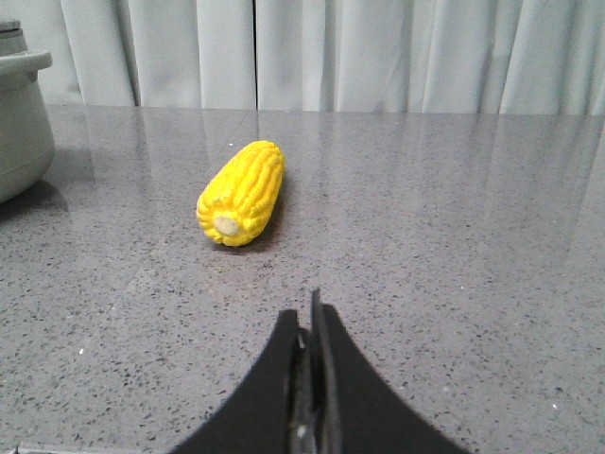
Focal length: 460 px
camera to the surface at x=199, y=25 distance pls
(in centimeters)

About 70.5 cm

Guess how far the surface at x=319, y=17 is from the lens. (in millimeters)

About 689 mm

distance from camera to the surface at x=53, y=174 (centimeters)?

About 47.2 cm

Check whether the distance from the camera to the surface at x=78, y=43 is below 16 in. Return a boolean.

False

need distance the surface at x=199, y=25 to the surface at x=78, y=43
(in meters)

About 0.190 m

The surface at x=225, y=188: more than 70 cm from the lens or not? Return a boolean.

False

